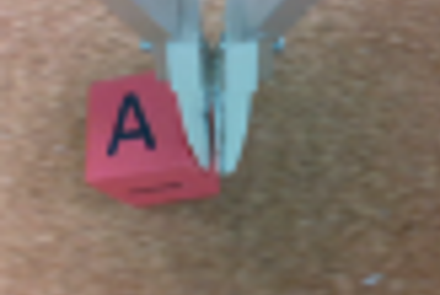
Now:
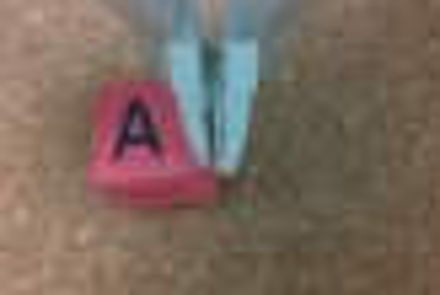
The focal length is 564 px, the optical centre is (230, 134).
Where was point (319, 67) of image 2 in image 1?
[86, 80]
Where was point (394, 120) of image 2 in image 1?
hidden
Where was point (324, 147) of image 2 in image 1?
[76, 161]
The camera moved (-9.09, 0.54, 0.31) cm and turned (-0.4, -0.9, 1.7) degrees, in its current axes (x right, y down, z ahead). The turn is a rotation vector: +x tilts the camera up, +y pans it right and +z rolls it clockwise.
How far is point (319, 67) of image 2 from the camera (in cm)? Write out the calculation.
Match in image 1: (86, 80)
Lens distortion: small
With the camera's turn undone = (86, 80) rotated by (0.4, 0.9, -1.7) degrees = (94, 80)
Disparity in x = 94 - 319 = -225 px
Pixels from centre = 94 - 230 = -136 px
Depth = (focal length · move right - pixels from centre · move ahead) / disparity = (564 · (-9.09) - (-136) · 0.31) / (-225) = (-5126.76 - (-42.16)) / (-225) = -5084.6 / (-225) = 22.6 cm
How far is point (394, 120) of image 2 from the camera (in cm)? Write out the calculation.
Match in image 1: hidden, so can't triangulate
Depth ≈ 21.6 cm
